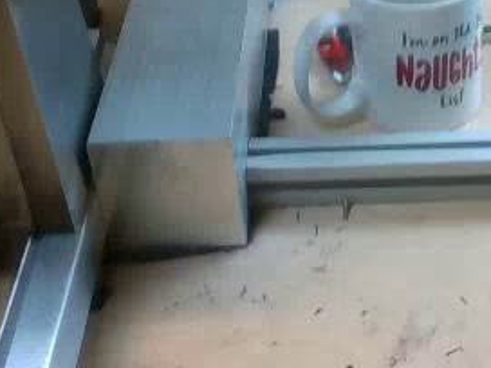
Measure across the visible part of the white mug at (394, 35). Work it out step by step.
Actual span ~ 10.9 cm
Edges: (302, 35), (482, 35)
Span in the image = 482 - 302 = 180 px
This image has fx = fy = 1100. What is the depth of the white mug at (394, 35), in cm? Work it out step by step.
Depth = focal length * actual span / span in the image = 1100 * 10.9 / 180 = 66.6 cm
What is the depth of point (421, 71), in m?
0.655
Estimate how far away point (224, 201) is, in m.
0.598
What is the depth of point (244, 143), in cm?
62.3
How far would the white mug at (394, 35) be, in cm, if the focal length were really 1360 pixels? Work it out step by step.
Depth = focal length * actual span / span in the image = 1360 * 10.9 / 180 = 82.4 cm
